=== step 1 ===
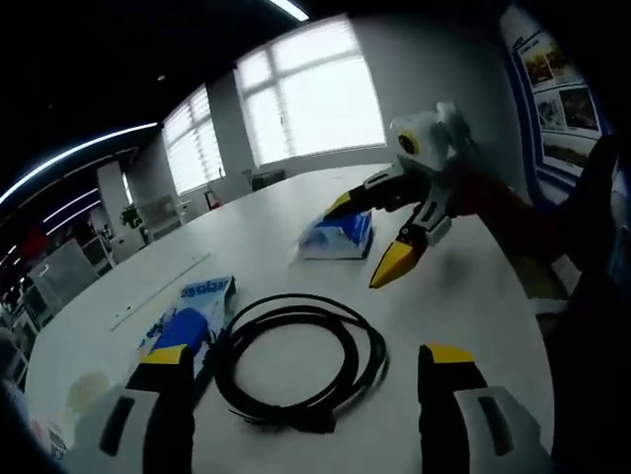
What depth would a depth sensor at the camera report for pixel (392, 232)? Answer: 363 mm from the camera.
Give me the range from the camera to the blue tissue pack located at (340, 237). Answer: Looks like 297 mm.
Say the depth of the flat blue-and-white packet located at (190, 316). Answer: Depth: 212 mm.
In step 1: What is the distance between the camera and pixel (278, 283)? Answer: 280 mm, roughly.
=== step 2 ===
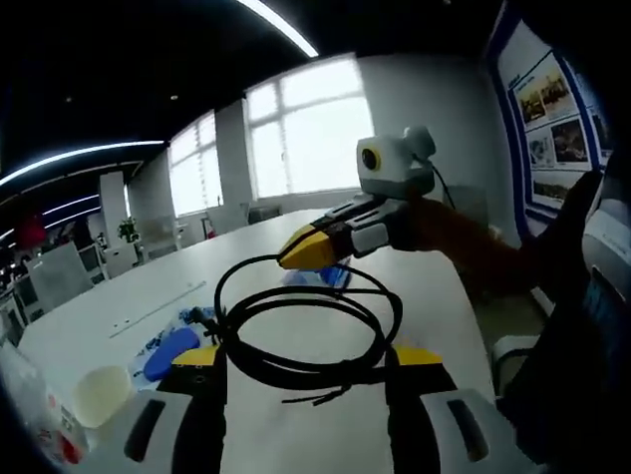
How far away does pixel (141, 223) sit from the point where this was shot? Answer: 1990 mm or so.
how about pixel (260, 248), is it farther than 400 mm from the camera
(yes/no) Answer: yes
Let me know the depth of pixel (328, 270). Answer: Roughly 380 mm from the viewpoint.
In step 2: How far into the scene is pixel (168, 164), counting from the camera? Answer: Approximately 3694 mm.
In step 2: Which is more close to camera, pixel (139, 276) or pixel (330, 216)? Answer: Pixel (330, 216) is the nearer one.
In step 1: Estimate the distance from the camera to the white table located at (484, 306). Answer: Roughly 156 mm from the viewpoint.
